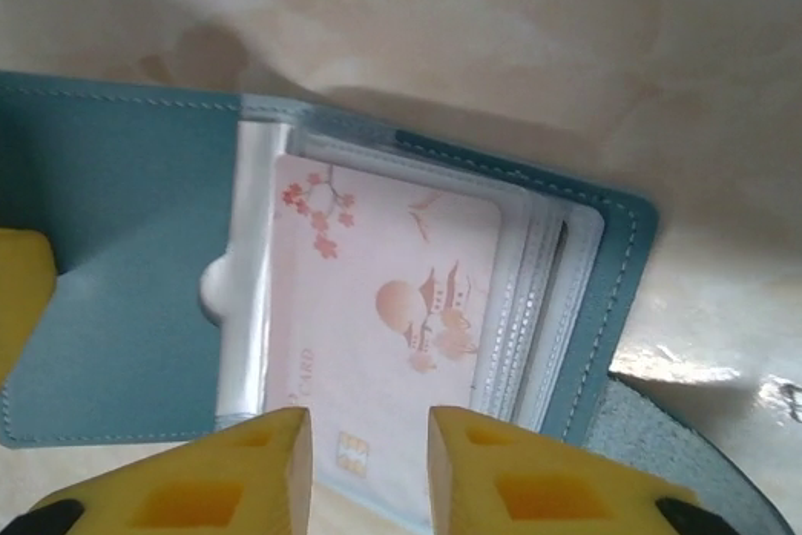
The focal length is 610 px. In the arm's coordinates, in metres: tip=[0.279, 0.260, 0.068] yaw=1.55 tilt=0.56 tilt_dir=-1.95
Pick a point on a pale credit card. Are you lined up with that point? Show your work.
Pale credit card: at (382, 261)
Where the gripper would land: (479, 318)
Offset right in the picture ≈ -0.022 m
Offset up in the picture ≈ 0.011 m
Picture right, in the arm's axes = (cos(yaw), sin(yaw)) = (cos(1.55), sin(1.55)) = (0.021, 1.000)
Picture up, in the arm's axes = (-sin(yaw), cos(yaw)) = (-1.000, 0.021)
Move = offset right × picture right + offset up × picture up = -0.022 × (0.021, 1.000) + 0.011 × (-1.000, 0.021) = (-0.011, -0.022) m
Target = tip + move = (0.279, 0.260) + (-0.011, -0.022) = (0.268, 0.238) m
Length of the move = √((-0.011)² + (-0.022)²) = 0.025 m
Lined up (within 0.02 m)? 0.025 ≥ 0.02, so no
